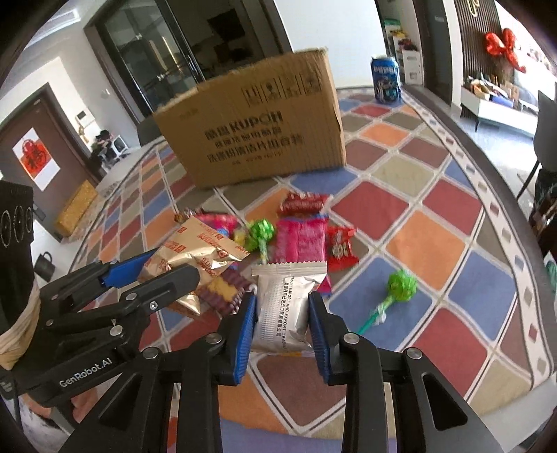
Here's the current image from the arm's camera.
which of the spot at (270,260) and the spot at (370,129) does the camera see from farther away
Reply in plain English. Of the spot at (270,260) and the spot at (370,129), the more remote from the camera is the spot at (370,129).
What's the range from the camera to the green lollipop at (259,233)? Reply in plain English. The depth of the green lollipop at (259,233) is 8.3 inches.
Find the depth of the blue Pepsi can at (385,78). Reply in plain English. The photo places the blue Pepsi can at (385,78) at a depth of 12.2 inches.
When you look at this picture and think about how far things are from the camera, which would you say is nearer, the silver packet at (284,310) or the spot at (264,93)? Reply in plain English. Between the silver packet at (284,310) and the spot at (264,93), the one closer to the camera is the silver packet at (284,310).
